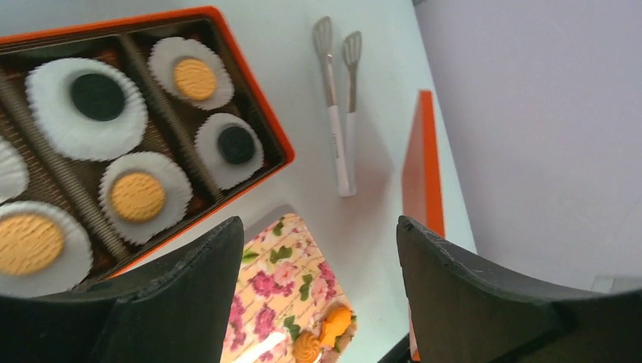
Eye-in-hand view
The gripper's remaining advance to be level with the golden cookie at x=32, y=237 is 5.3 centimetres.
The lateral move that lines the hand up with the golden cookie at x=32, y=237 is 23.7 centimetres to the left.
